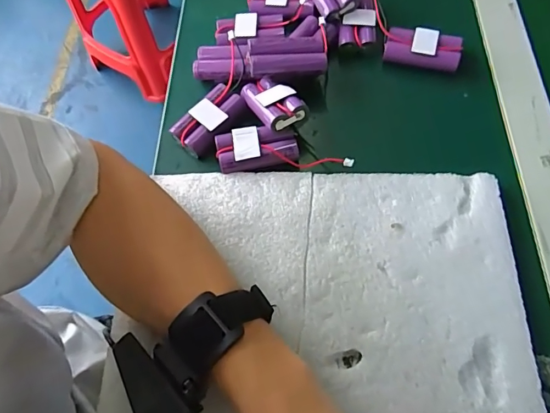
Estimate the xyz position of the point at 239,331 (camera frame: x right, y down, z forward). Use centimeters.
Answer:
(-2.0, 7.0, 24.9)

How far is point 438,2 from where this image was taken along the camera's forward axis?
45.5cm

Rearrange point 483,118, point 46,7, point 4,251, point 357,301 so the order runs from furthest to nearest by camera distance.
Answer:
1. point 46,7
2. point 483,118
3. point 357,301
4. point 4,251

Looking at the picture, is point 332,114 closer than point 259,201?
No

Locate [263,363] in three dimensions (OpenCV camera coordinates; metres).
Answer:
(-0.006, 0.086, 0.242)

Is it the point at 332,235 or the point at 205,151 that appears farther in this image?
the point at 205,151

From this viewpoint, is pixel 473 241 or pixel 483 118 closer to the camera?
pixel 473 241

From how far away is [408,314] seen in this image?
0.301 meters

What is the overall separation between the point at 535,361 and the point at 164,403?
0.234 meters

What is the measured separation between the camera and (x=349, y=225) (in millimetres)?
329

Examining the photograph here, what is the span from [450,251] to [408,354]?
7.9cm

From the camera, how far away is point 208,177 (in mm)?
358

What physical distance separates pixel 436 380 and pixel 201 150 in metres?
0.245

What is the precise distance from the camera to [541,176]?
0.350m

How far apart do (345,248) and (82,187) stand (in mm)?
185

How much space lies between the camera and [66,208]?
27.2 centimetres

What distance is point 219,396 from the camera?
0.912 feet

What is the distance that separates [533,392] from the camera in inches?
10.91

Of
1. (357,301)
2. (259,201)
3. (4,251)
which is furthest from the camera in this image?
(259,201)

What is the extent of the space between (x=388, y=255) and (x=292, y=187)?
89mm

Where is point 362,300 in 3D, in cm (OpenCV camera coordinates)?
(6.0, 6.5, 30.6)

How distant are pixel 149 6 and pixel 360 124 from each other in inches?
53.49

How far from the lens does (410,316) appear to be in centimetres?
30.0
